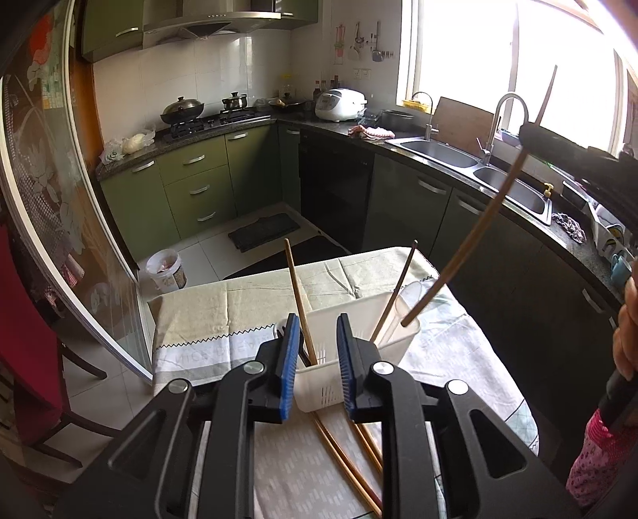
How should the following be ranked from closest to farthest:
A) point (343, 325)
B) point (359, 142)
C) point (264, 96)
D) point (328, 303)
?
point (343, 325)
point (328, 303)
point (359, 142)
point (264, 96)

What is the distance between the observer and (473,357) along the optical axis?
1.157 ft

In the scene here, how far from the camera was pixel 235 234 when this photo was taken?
5.853ft

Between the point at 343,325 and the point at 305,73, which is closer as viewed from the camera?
the point at 343,325

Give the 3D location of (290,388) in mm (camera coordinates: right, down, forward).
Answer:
(-9, 45, 79)

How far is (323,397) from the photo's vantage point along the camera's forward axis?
0.27 meters

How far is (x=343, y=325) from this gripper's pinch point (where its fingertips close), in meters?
0.03

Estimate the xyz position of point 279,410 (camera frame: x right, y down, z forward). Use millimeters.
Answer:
(-12, 46, 66)

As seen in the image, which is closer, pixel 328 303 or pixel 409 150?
pixel 328 303

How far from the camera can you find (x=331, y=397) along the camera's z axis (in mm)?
277

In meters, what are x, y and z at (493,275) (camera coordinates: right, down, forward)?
(0.682, 0.053, 0.772)

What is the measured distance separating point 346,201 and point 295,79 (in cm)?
143.0

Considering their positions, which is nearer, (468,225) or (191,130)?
(468,225)

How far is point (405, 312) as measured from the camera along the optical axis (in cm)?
25.4

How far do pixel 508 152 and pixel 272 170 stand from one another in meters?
1.60

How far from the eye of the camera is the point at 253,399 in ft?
0.22

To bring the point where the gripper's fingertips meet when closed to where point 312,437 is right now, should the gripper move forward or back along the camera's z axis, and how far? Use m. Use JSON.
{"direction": "forward", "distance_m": 0.145}

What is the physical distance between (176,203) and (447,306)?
1630mm

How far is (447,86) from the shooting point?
1070 millimetres

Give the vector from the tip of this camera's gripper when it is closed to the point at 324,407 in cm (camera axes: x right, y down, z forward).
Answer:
(1.1, 17.6, 17.9)

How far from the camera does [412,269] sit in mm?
518

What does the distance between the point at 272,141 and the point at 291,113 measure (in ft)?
0.88

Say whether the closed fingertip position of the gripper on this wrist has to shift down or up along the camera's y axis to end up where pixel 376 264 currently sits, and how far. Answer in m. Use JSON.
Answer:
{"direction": "up", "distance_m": 0.029}

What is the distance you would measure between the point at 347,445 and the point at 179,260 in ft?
4.57

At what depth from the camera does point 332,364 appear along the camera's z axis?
0.20m

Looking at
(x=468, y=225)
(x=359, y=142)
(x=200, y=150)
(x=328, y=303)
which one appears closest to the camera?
(x=328, y=303)

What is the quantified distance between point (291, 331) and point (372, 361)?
39mm
